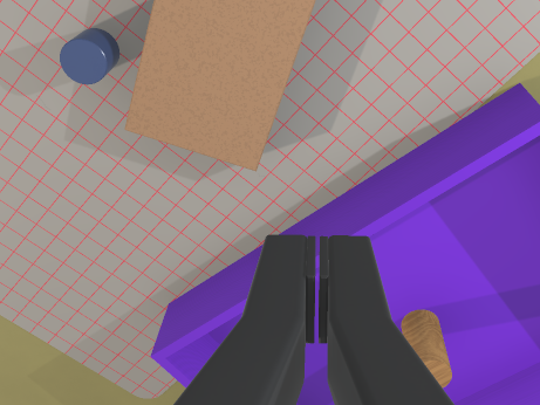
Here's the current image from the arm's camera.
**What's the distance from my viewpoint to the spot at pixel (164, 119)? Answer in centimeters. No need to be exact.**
36

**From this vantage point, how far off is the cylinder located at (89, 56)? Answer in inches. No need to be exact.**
13

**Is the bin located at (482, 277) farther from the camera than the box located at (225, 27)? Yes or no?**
Yes.

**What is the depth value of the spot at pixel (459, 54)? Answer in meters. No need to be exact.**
0.35

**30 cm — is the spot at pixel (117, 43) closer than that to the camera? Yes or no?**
No.

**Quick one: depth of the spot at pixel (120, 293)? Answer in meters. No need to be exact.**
0.45

